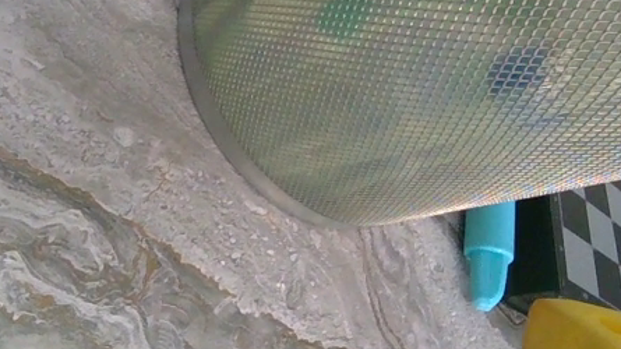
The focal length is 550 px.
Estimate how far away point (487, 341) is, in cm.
37.0
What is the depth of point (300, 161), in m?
0.271
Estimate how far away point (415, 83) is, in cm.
20.8
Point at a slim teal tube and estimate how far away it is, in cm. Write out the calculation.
Position in the image: (490, 265)
Endpoints: (464, 256), (512, 256)
Size in the image = 512 - 464 = 48 px
Physical size ≈ 3.1 cm
Depth = focal length · physical size / size in the image = 550 · 3.1 / 48 = 35.5 cm
